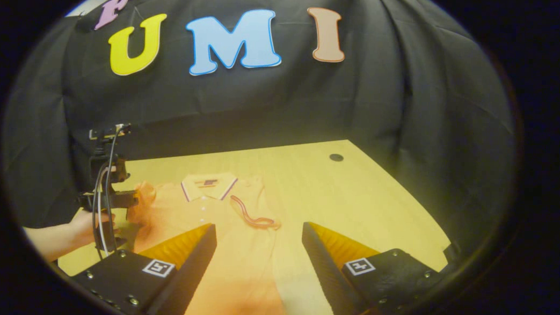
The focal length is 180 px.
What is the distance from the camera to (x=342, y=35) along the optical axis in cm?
50.6

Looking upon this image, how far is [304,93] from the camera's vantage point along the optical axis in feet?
2.073

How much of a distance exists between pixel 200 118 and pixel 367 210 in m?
0.657

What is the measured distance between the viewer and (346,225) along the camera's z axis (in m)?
0.354

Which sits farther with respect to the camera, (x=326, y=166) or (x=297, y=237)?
(x=326, y=166)

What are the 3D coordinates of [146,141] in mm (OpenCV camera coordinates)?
(-562, -73, 566)

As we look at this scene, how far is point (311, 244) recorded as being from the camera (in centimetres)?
12.1

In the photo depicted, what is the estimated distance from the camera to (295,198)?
43.9 centimetres

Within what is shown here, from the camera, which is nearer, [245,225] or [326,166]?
[245,225]

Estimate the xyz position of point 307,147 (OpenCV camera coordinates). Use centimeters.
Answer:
(11.2, -4.6, 69.1)

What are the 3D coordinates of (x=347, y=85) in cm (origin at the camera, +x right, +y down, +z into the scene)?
(29.5, -34.0, 63.1)

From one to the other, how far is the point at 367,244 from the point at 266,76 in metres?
0.667

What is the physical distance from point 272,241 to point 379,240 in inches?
9.81

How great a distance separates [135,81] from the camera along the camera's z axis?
0.433 meters

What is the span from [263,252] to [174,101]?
63.7cm

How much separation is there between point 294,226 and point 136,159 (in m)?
0.742

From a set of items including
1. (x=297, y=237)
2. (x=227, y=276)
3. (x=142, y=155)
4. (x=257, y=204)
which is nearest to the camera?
(x=227, y=276)

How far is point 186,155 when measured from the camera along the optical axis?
63.9 centimetres

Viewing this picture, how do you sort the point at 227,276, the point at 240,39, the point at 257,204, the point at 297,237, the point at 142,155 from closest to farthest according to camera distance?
1. the point at 227,276
2. the point at 297,237
3. the point at 257,204
4. the point at 240,39
5. the point at 142,155

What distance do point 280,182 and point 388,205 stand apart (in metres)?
0.331

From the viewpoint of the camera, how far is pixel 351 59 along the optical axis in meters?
0.570

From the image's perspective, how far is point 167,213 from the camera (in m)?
0.343

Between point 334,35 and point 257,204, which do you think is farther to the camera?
point 334,35
